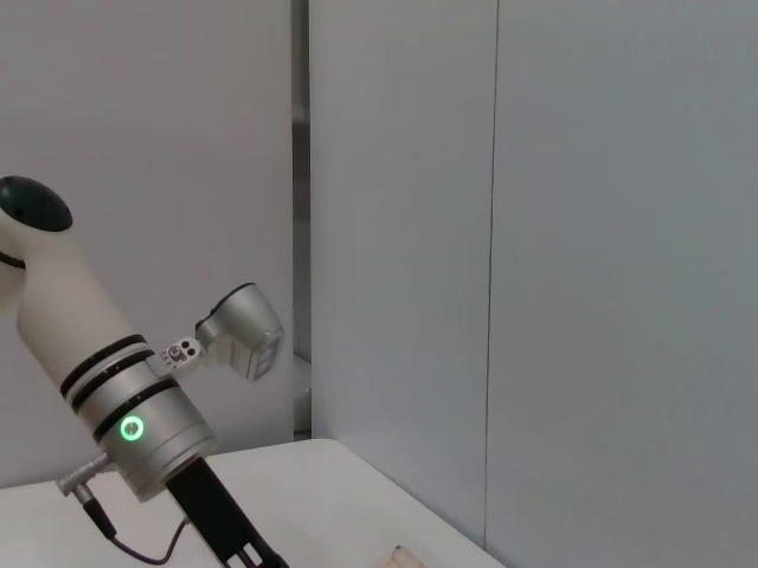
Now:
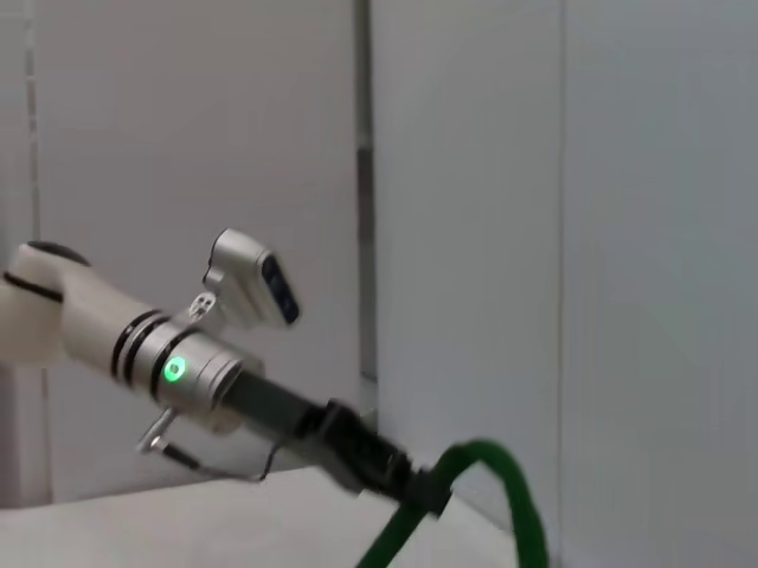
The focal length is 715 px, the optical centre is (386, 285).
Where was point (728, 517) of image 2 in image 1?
[651, 495]
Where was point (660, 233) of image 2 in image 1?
[589, 213]
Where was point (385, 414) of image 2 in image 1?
[318, 399]
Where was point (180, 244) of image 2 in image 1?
[102, 219]
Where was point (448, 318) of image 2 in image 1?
[382, 298]
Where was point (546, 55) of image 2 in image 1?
[480, 29]
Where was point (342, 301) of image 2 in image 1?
[276, 279]
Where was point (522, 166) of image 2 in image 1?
[456, 143]
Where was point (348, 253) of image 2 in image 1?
[282, 231]
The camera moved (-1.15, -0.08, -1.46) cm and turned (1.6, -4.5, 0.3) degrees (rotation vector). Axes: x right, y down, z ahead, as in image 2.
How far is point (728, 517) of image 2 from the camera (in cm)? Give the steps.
In image 1: (651, 495)
Lens distortion: small
With the camera's turn undone = (651, 495) rotated by (-1.6, 4.5, -0.3) degrees = (721, 523)
Shift in x = 721 − 728 = -7 px, too small to triangulate
Depth ≈ 48.0 cm
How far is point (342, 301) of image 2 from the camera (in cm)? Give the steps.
In image 1: (276, 279)
Lens distortion: small
With the camera's turn undone = (276, 279) rotated by (-1.6, 4.5, -0.3) degrees = (333, 299)
Shift in x = 333 − 342 = -9 px, too small to triangulate
Depth ≈ 92.1 cm
